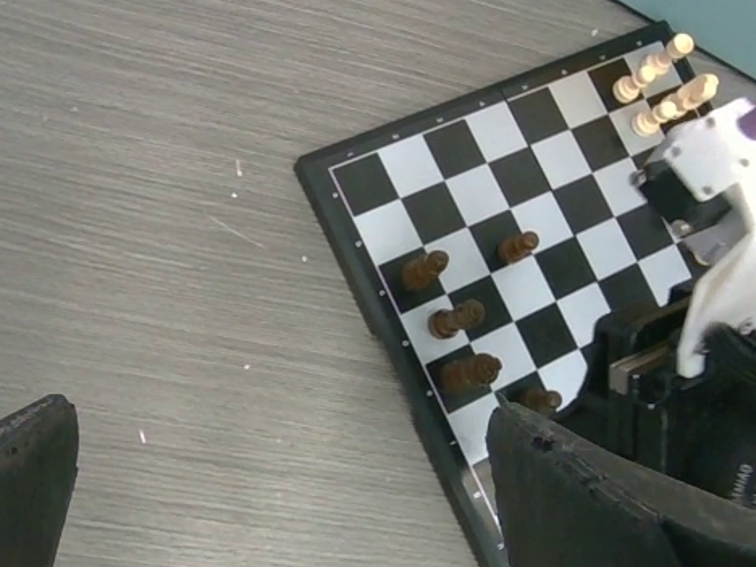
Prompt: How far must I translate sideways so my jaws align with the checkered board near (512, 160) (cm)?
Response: Right: 13.9 centimeters.

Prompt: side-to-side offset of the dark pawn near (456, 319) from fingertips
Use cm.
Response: Right: 9.1 centimeters.

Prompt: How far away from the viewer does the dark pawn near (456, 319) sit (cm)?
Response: 37.6 centimeters.

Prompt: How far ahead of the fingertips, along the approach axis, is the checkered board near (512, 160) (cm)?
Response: 27.6 centimeters.

